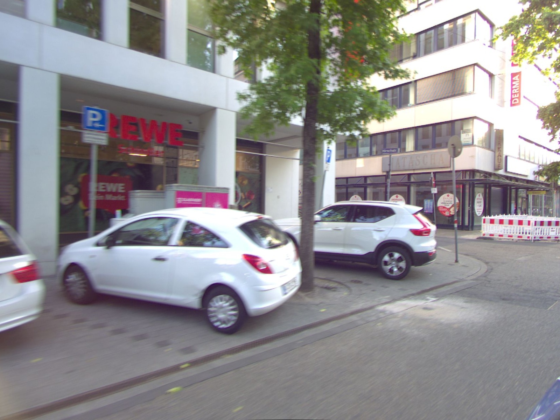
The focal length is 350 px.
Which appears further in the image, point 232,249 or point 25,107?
point 25,107

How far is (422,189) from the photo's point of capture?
96.2ft

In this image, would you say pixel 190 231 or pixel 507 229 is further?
pixel 507 229

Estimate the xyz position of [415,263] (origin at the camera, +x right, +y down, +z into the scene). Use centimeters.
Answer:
(297, 112, 755)

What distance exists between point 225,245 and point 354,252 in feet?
13.7

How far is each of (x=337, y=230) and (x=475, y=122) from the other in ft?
55.5

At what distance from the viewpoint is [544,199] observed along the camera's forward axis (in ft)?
101

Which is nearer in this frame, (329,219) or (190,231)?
(190,231)

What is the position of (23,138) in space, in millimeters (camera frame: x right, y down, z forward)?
(-4721, -1268, 6542)

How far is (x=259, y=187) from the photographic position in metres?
14.4

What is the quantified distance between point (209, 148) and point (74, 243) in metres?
4.62

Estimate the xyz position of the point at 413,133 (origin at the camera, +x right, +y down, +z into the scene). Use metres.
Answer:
(9.35, -5.18, 24.01)

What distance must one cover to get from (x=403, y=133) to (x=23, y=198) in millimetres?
25015

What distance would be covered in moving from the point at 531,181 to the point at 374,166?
36.4 feet

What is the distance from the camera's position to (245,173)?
13972 millimetres

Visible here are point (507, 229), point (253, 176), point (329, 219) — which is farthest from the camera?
point (507, 229)

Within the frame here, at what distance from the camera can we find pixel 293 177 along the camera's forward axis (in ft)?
50.2

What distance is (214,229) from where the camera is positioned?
455 cm

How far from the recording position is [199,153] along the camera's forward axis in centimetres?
977

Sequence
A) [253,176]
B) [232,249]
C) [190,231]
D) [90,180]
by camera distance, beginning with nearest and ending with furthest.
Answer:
[232,249] → [190,231] → [90,180] → [253,176]

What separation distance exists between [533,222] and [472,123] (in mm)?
7326

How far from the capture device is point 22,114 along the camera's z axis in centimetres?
640

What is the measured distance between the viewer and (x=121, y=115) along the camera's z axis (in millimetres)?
7995
